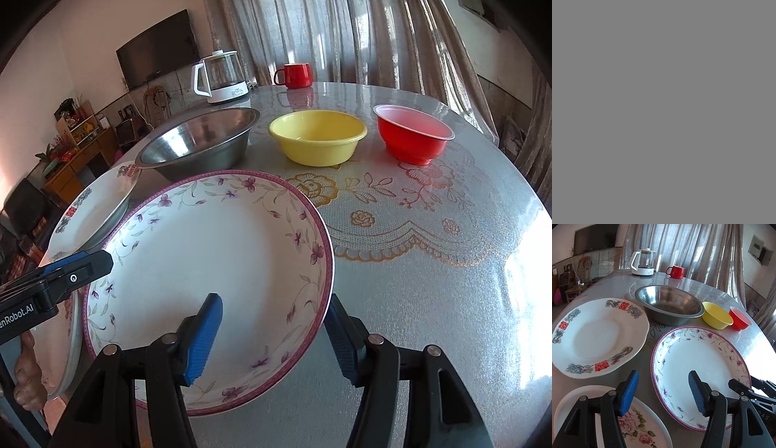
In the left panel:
Q: The spot at pixel (413, 201) vs the spot at pixel (260, 59): is the first one nearer the camera?
A: Yes.
Q: The spot at pixel (330, 302) or the purple-rimmed plate located at (207, 258), farther from camera?
A: The purple-rimmed plate located at (207, 258).
Q: What's nearer the camera in this picture, the spot at pixel (243, 246) or the spot at pixel (276, 338)?
A: The spot at pixel (276, 338).
